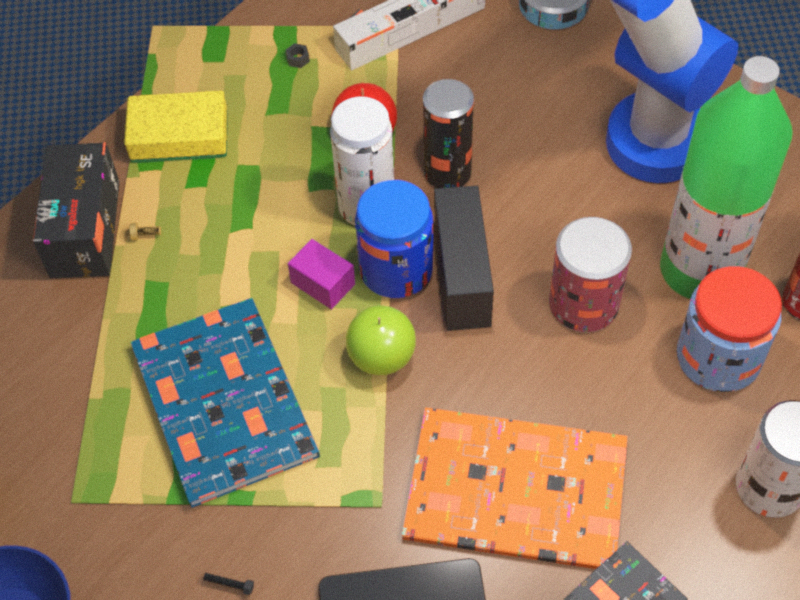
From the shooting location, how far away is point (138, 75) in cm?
248.6

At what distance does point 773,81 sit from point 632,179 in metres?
0.34

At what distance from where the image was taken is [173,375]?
1.33 meters

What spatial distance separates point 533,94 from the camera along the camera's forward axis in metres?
1.54

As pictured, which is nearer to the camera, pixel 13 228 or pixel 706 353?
pixel 706 353

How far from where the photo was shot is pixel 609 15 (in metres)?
1.60

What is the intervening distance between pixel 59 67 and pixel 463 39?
1177 millimetres

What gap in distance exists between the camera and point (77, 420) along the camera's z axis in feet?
4.34

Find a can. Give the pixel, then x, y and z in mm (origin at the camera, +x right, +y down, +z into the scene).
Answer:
[448,133], at (51, -175, 1374)

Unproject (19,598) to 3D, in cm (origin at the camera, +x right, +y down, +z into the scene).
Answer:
(-35.5, 27.9, 122.1)

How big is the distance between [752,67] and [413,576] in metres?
0.55

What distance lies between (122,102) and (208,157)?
102.6 centimetres

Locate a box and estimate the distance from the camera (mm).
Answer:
[77, 211], 1372 mm

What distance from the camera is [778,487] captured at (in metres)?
1.19

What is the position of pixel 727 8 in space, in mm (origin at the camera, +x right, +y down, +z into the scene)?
(635, -566, 2538)

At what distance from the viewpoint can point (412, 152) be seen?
1.50m

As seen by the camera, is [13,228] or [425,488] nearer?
[425,488]

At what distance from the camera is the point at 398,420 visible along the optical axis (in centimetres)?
131.4

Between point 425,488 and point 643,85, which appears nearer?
point 425,488
